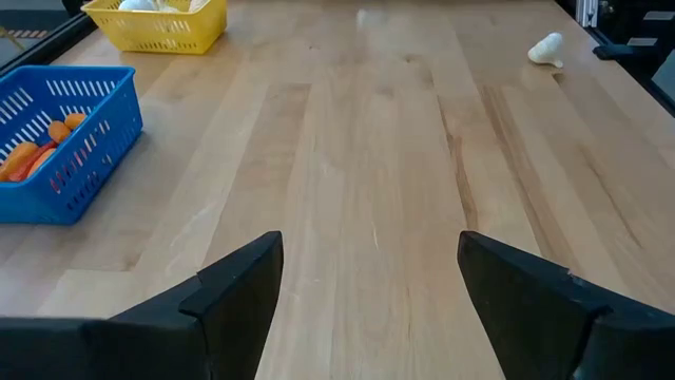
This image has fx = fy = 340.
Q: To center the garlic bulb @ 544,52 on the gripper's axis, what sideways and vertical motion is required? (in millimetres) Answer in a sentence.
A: Adjust 234 millimeters right and 76 millimeters up.
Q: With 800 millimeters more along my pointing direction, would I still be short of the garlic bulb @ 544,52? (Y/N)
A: N
